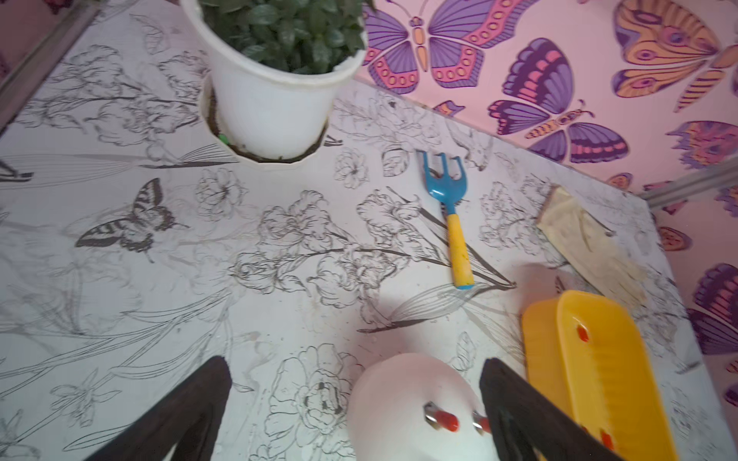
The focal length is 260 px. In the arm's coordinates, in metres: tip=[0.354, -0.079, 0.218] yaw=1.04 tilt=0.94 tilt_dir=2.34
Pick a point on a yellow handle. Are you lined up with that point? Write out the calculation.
Yellow handle: at (457, 245)
Going straight down, the gripper lands at: (290, 358)
Offset right in the picture ≈ 0.217 m
Offset up in the picture ≈ 0.134 m
Picture right, in the arm's axes = (cos(yaw), sin(yaw)) = (cos(1.04), sin(1.04)) = (0.506, 0.862)
Picture up, in the arm's axes = (-sin(yaw), cos(yaw)) = (-0.862, 0.506)
Move = offset right * picture right + offset up * picture up = 0.217 * (0.506, 0.862) + 0.134 * (-0.862, 0.506) = (-0.006, 0.255) m
Target = tip + move = (0.354, -0.079) + (-0.006, 0.255) = (0.348, 0.176) m
Distance to move = sqrt((-0.006)^2 + 0.255^2) = 0.255 m
Lined up (within 0.02 m)? 0.255 >= 0.02, so no
